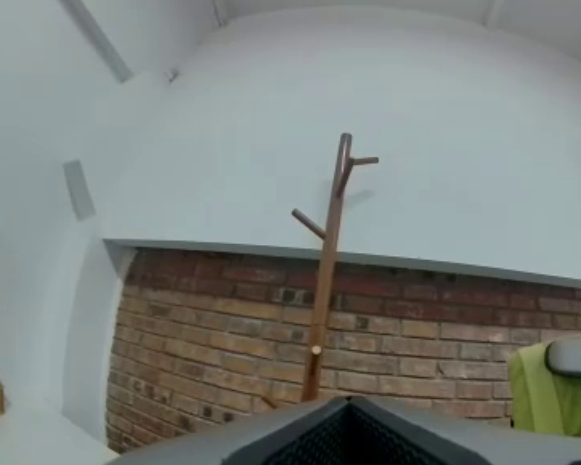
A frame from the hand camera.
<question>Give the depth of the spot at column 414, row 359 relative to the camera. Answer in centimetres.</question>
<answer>Roughly 56.2 centimetres from the viewpoint.</answer>
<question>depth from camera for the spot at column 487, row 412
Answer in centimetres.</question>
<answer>Roughly 42.2 centimetres from the viewpoint.</answer>
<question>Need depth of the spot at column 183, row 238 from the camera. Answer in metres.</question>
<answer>Somewhere near 0.767 metres.</answer>
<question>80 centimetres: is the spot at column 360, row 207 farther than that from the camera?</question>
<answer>No</answer>
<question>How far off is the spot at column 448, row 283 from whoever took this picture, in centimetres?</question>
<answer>I'd say 62.8 centimetres.</answer>
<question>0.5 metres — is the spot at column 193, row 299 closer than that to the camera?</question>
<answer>No</answer>
